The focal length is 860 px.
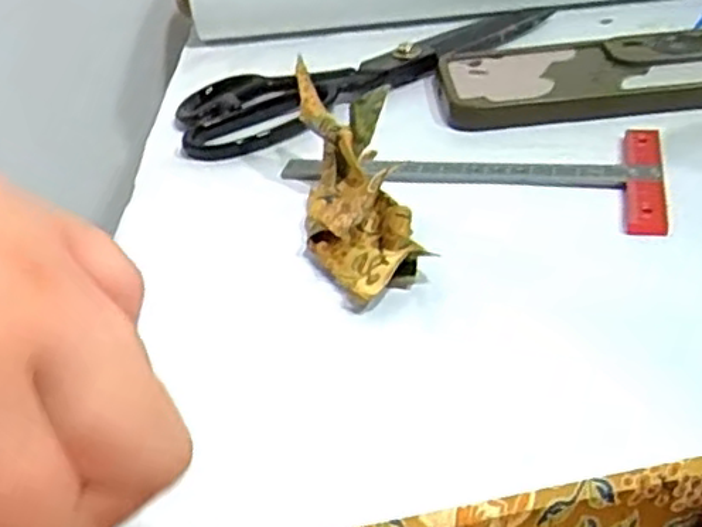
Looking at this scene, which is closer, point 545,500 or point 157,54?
point 545,500

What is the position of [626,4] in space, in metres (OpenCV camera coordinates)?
(0.181, -0.170, 0.565)

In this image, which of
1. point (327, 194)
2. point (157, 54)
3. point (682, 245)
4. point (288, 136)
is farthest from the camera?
point (157, 54)

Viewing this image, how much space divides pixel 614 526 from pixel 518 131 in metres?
0.260

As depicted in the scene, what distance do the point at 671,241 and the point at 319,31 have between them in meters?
0.314

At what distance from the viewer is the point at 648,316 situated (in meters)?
0.304

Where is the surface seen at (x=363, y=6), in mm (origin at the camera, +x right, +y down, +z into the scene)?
(8, -165, 554)

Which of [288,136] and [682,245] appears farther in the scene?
[288,136]

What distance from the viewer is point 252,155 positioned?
0.430 meters

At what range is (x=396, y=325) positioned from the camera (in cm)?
30.6

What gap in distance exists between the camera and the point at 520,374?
306 mm

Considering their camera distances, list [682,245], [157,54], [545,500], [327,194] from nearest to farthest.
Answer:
[545,500], [682,245], [327,194], [157,54]

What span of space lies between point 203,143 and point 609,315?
222 millimetres

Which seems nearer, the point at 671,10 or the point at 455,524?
the point at 455,524

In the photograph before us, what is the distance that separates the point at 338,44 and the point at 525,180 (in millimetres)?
246

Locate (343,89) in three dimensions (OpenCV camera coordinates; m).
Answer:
(-0.004, -0.093, 0.461)

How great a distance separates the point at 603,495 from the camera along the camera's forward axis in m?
0.197

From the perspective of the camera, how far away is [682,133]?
0.400 m

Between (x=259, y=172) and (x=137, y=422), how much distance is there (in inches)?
10.34

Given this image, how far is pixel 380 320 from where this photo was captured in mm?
308

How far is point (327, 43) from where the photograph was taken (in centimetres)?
57.6

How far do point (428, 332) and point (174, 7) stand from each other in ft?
1.223

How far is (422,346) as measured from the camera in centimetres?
30.5
